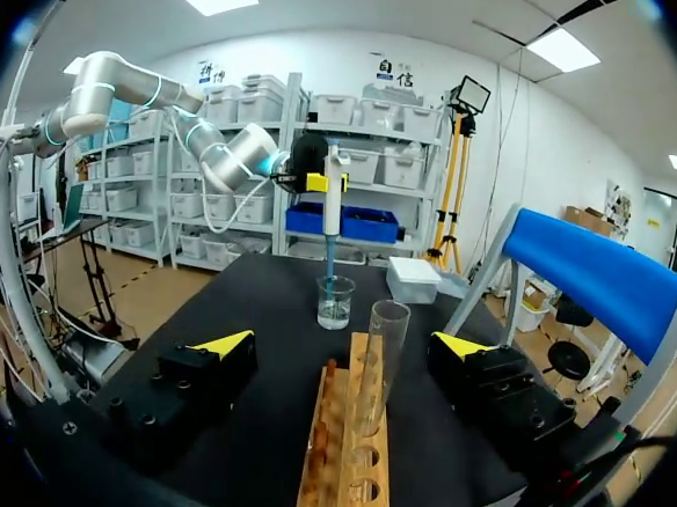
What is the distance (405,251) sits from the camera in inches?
92.29

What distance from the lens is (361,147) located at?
6.638ft

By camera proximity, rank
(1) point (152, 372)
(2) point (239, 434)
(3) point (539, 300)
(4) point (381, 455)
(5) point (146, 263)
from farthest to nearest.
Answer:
(5) point (146, 263), (3) point (539, 300), (1) point (152, 372), (2) point (239, 434), (4) point (381, 455)

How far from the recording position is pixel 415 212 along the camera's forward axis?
227.1 centimetres

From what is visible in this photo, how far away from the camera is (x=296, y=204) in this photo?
6.954ft

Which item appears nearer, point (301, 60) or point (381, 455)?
point (381, 455)

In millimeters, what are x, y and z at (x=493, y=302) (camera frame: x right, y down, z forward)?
(1602, 519, 2138)

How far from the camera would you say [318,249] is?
2.173 meters

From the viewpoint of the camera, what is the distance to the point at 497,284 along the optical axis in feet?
7.940

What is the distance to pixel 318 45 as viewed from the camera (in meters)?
1.810

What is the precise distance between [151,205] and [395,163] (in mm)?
2905

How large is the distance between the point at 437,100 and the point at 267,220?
200.0 cm

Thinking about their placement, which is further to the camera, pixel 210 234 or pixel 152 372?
pixel 210 234

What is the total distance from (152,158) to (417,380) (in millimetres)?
2755

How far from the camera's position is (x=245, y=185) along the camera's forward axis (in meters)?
2.222

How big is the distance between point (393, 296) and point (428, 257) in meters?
1.291

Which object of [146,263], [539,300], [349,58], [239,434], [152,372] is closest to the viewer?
[239,434]

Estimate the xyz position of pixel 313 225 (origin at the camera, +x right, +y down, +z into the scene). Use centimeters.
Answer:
(-18.6, -21.1, 180.8)

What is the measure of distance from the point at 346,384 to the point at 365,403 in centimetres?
15.5

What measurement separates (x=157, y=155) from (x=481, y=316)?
2639 millimetres

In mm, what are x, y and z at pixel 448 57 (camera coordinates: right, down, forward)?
(1124, -2041, 1731)

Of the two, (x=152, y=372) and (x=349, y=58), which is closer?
(x=152, y=372)

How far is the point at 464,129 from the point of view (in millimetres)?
1552
